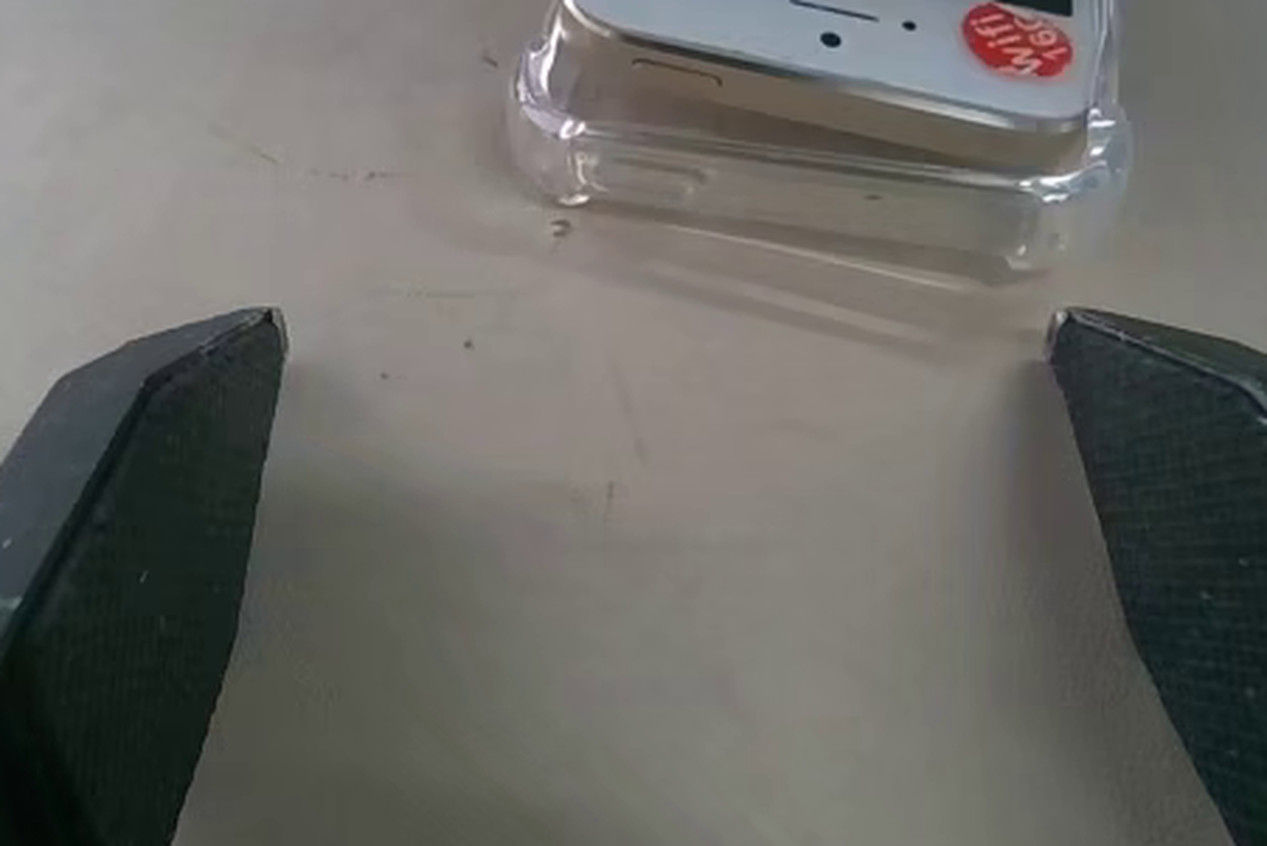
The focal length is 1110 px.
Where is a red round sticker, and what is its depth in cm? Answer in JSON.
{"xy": [1018, 46], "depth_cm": 10.9}
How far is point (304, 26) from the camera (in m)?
0.132
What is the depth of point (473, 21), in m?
0.133
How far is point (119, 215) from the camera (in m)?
0.116
